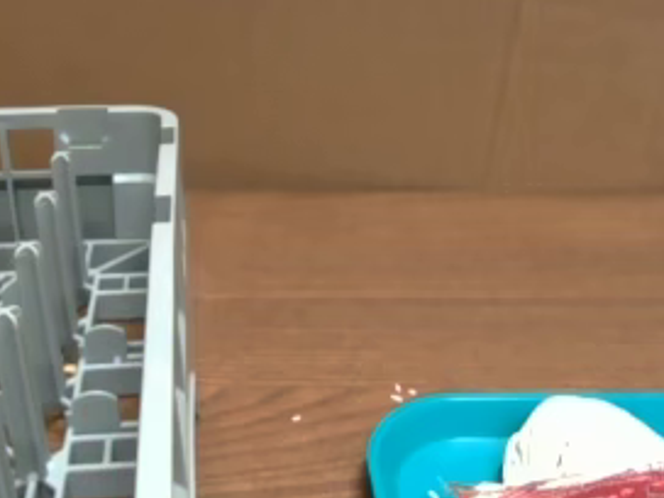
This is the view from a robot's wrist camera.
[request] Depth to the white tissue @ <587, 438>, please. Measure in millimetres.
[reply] 322
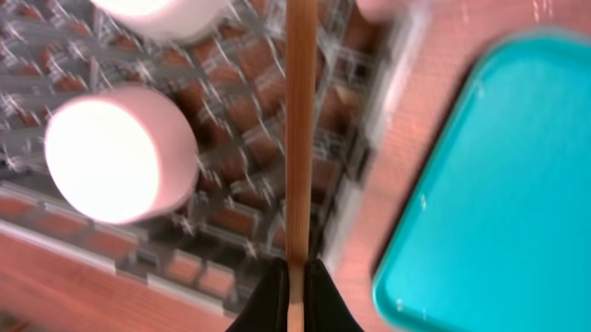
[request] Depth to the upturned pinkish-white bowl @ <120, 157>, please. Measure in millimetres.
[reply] 217
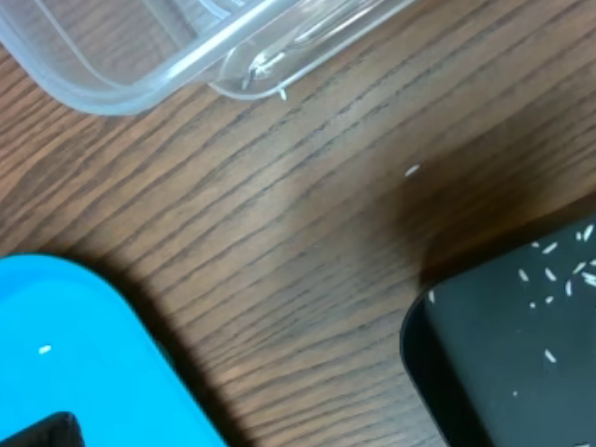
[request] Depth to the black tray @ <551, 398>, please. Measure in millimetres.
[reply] 222
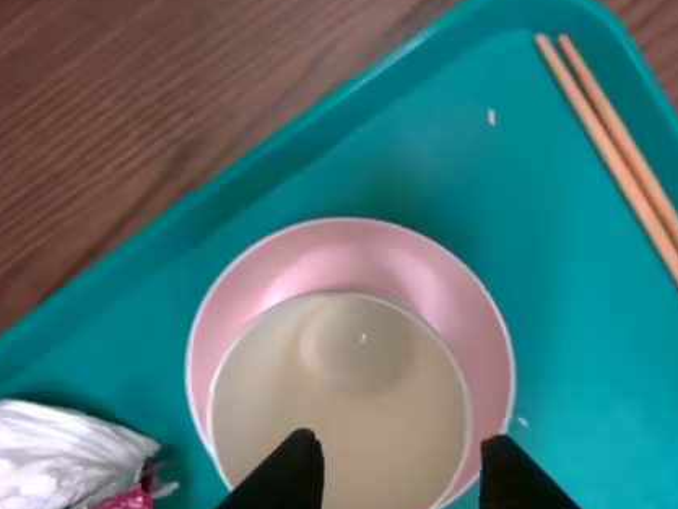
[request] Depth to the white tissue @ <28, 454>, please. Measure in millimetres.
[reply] 235
